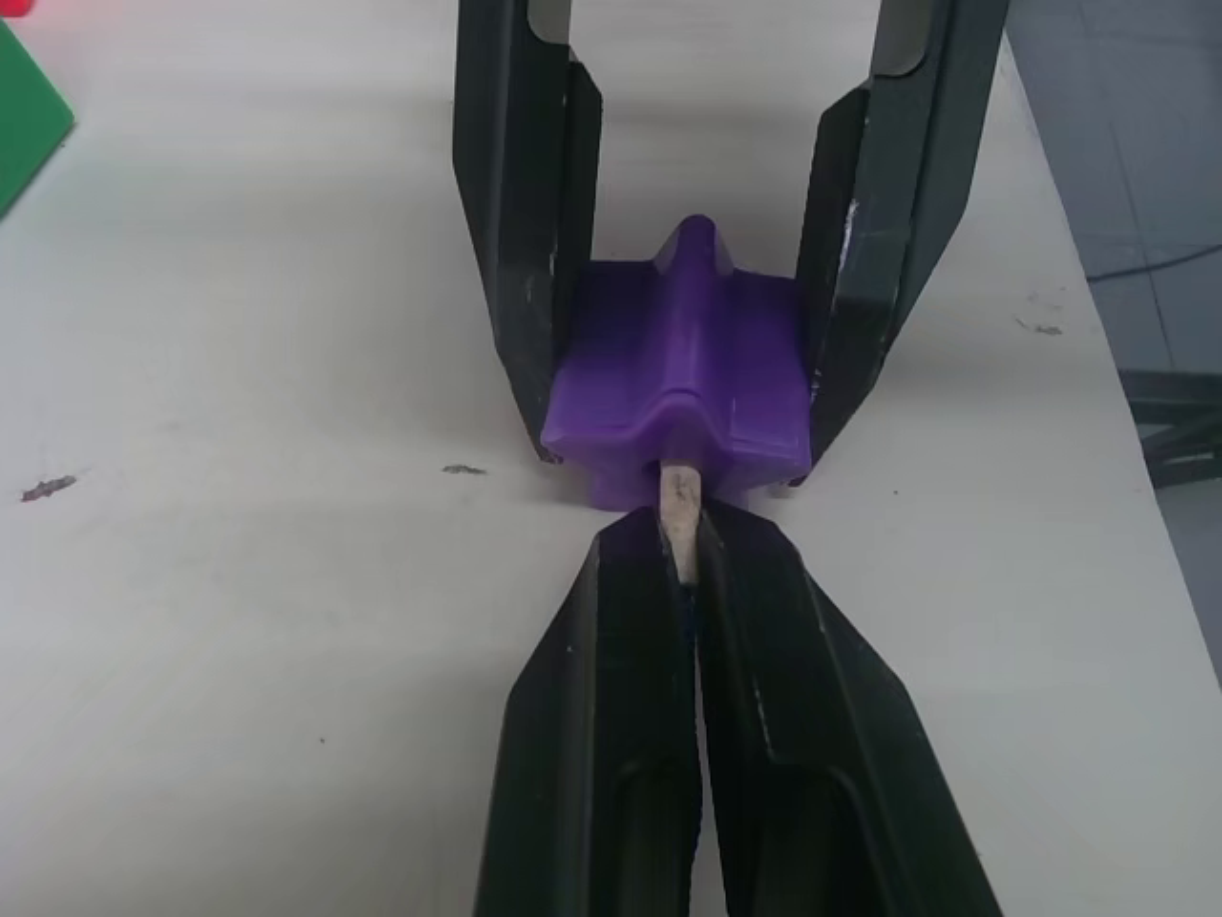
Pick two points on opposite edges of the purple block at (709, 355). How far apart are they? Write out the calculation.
True span ~ 3.2 cm
Endpoints: (554, 376), (802, 344)
Span in the image = sqrt((802 - 554)**2 + (376 - 344)**2) = 250 px
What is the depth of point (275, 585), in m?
0.10
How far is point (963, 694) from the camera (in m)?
0.10
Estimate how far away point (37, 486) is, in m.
0.11
